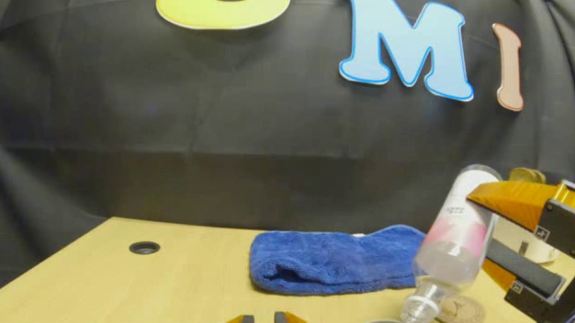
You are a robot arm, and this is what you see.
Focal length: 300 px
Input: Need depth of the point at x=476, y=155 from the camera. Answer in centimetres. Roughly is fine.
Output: about 69 cm
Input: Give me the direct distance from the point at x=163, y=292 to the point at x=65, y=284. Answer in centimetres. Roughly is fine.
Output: about 15 cm
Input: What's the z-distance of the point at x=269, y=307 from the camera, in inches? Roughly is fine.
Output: about 13 in
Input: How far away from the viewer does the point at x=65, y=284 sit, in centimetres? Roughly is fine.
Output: about 29 cm
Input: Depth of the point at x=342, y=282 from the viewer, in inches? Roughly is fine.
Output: about 16 in
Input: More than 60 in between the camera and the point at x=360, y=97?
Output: no
